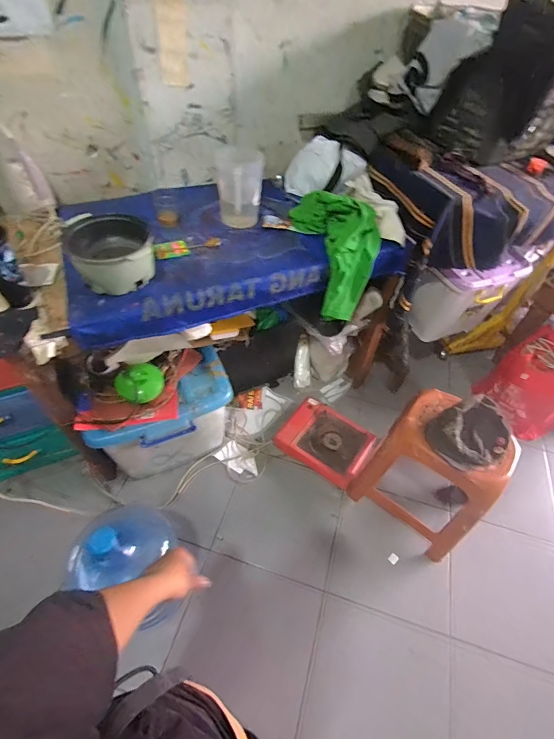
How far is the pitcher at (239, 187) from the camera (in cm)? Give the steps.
Edges: (241, 147), (232, 228)
Real span ≈ 24.3 cm
Span in the image = √((241 - 232)² + (228 - 147)²) = 81 px
Focal length ≈ 360 px
Depth = focal length · real span / span in the image = 360 · 24.3 / 81 = 108.0 cm
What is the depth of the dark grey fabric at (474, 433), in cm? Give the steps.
Edges: (432, 450), (496, 406)
Real span ≈ 22.2 cm
Span in the image = √((496 - 432)² + (450 - 406)²) = 78 px
Depth = focal length · real span / span in the image = 360 · 22.2 / 78 = 102.5 cm
